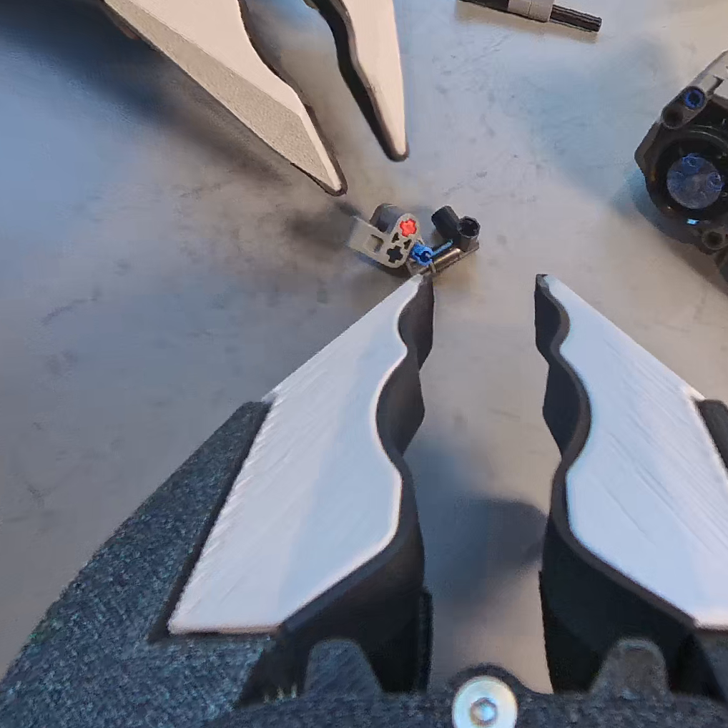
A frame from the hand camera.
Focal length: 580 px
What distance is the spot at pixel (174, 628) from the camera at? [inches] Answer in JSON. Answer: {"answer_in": 2.7}
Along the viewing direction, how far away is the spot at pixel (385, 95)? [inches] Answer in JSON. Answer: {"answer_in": 6.0}
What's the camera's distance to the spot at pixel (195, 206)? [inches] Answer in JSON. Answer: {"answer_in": 7.4}
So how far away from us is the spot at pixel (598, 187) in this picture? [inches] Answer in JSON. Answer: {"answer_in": 7.0}
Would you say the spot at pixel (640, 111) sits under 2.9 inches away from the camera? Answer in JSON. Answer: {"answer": false}
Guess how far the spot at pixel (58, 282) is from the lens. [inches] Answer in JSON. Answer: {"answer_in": 7.2}
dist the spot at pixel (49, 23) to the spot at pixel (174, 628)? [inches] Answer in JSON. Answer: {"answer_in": 8.5}
